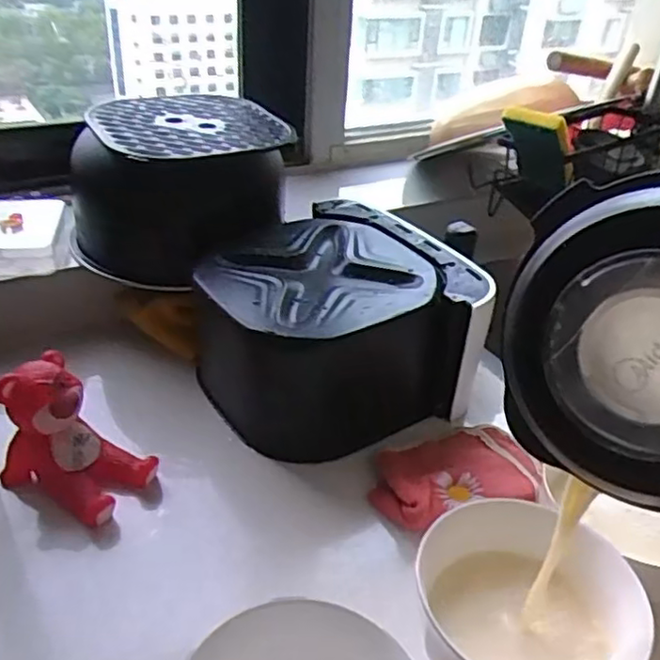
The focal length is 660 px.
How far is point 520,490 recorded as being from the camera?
0.50 metres

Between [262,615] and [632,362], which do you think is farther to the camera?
[262,615]

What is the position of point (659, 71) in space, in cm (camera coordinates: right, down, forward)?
(41.3, -32.3, 82.2)

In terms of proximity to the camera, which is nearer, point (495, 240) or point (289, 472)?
point (289, 472)

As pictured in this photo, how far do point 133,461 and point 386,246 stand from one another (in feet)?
0.95

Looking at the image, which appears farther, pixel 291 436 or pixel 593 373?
pixel 291 436

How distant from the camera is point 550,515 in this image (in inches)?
15.71

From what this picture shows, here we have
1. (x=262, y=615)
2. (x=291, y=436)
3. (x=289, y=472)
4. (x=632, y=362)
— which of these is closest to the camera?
(x=632, y=362)

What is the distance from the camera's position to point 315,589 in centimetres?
45.8

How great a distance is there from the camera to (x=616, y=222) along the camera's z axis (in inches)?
10.25

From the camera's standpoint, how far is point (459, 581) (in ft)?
1.29

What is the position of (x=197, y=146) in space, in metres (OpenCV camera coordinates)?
(-0.122, -0.169, 0.605)

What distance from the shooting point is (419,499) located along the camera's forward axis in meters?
0.47

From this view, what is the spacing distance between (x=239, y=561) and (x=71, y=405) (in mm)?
166

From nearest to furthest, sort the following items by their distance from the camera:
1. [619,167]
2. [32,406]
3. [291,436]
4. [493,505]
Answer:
1. [493,505]
2. [32,406]
3. [291,436]
4. [619,167]

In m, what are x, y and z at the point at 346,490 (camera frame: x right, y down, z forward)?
(0.013, 0.126, 0.515)

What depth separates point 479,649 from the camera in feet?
1.17

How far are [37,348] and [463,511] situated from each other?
472 mm

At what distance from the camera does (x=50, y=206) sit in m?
0.70

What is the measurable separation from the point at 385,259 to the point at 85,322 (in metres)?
0.32

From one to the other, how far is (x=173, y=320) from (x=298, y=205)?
359mm

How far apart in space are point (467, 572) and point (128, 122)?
512 millimetres

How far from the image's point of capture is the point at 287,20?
3.297ft
